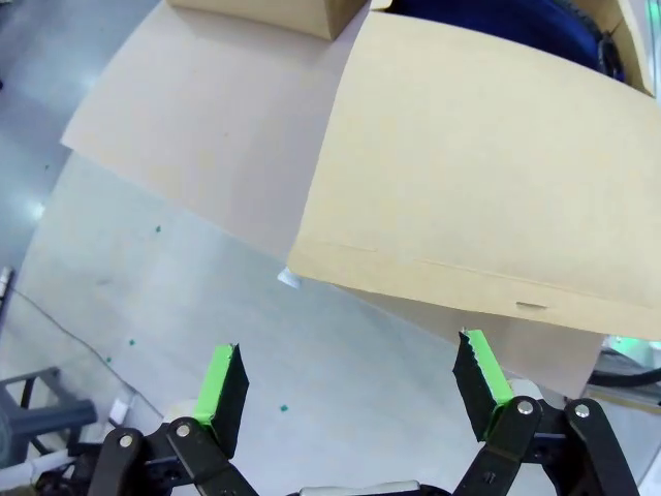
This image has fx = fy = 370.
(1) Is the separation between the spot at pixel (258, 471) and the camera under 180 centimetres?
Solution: Yes.
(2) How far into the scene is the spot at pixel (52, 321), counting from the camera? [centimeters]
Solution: 115.4
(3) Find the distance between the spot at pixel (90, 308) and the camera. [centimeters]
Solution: 114.6
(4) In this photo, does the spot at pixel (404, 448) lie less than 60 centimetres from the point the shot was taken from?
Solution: No.
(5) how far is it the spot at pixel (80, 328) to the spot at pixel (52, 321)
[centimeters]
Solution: 16.8
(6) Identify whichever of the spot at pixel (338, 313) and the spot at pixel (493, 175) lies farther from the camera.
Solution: spot at pixel (338, 313)
